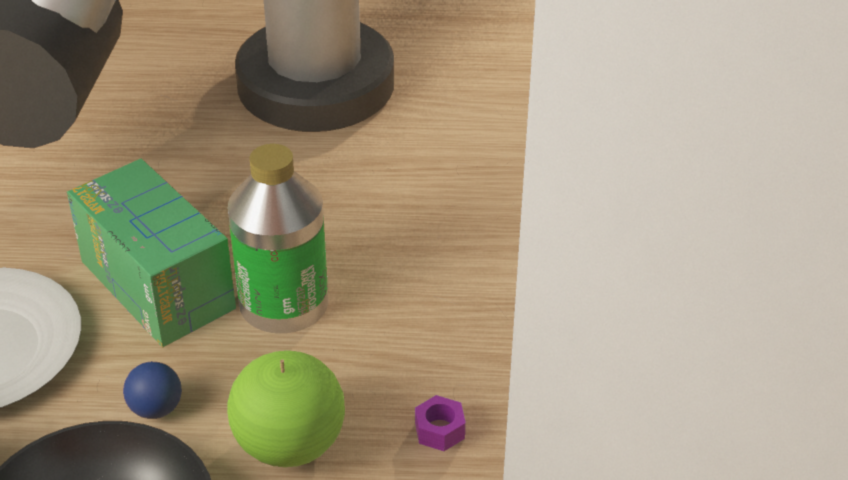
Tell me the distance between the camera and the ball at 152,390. 93 cm.
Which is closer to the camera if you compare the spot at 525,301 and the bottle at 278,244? The spot at 525,301.
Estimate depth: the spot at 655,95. 47 cm.
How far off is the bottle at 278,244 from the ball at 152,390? 13 cm.
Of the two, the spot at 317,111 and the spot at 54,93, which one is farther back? The spot at 317,111.
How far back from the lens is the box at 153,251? 98 cm.
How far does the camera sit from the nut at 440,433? 93 cm.
